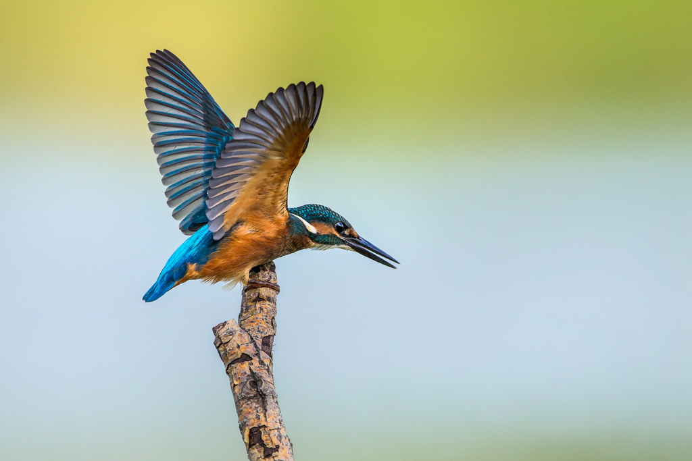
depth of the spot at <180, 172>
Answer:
That's 49.5 centimeters.
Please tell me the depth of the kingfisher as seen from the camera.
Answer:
The camera is 41.6 centimeters from the kingfisher.
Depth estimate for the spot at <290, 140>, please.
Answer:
I'd say 39.4 centimeters.
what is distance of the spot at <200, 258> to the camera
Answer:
About 44.6 centimeters from the camera.
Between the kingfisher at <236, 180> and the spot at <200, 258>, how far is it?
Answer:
That's roughly 6.2 centimeters.
